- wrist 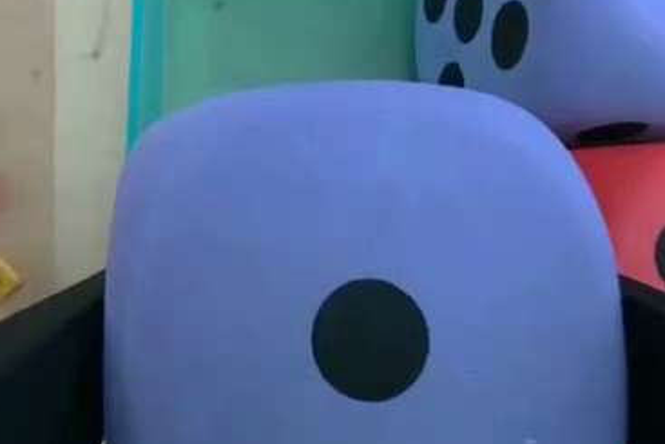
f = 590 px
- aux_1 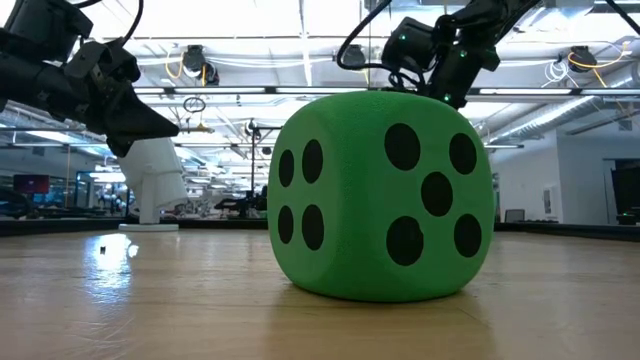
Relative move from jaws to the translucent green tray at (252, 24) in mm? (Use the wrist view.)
25 to the left; 39 up; 106 forward
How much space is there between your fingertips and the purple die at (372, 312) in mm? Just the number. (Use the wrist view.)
30
